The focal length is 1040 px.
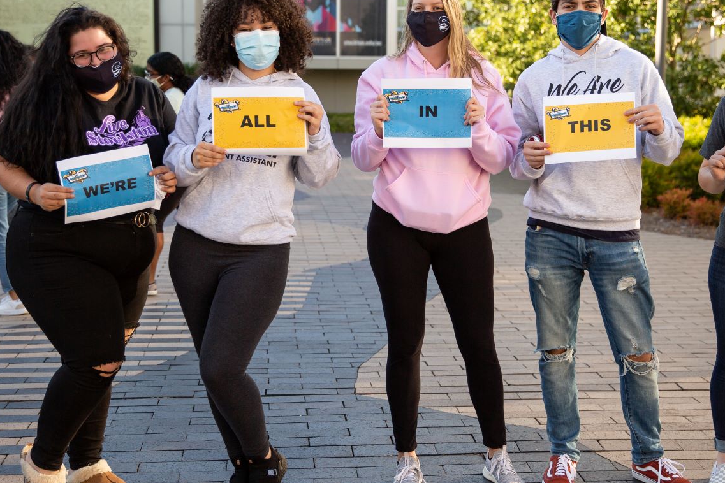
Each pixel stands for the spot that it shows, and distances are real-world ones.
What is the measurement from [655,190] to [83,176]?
12229 mm

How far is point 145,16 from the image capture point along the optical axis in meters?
35.0

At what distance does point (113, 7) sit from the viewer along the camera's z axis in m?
34.9

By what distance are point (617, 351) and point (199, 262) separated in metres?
1.87

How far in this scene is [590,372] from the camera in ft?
21.6

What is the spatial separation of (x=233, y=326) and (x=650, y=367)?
1827mm

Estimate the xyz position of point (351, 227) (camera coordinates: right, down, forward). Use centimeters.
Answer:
(-14, -19, 1367)

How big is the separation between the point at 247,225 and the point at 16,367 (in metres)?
3.26

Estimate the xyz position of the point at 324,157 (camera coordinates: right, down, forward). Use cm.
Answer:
(-16, -35, 430)

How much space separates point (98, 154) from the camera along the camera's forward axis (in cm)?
407

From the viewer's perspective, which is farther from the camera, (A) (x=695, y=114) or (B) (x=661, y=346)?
(A) (x=695, y=114)

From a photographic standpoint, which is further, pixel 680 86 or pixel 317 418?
pixel 680 86

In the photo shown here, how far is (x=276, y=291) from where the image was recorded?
4316mm

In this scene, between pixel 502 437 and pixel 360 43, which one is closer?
pixel 502 437

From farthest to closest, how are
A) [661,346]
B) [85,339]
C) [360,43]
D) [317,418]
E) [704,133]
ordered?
[360,43]
[704,133]
[661,346]
[317,418]
[85,339]

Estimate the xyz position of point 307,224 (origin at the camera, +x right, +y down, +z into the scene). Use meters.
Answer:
(-0.74, -0.23, 13.91)

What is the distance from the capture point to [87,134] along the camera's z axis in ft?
13.6

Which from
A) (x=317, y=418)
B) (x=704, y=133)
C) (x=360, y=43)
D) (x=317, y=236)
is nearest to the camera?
(x=317, y=418)

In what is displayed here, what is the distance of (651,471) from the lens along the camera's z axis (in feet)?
15.2

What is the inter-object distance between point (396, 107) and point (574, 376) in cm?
149

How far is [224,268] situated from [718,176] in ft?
6.97

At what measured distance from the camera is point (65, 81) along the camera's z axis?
4129 mm

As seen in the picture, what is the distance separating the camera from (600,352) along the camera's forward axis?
279 inches
